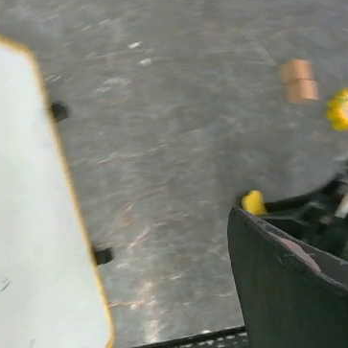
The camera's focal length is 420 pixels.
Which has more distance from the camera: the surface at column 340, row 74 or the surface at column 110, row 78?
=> The surface at column 340, row 74, it's more distant.
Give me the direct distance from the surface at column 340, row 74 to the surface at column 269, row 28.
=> Just about 183 millimetres.
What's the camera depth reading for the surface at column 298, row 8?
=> It's about 724 millimetres away.
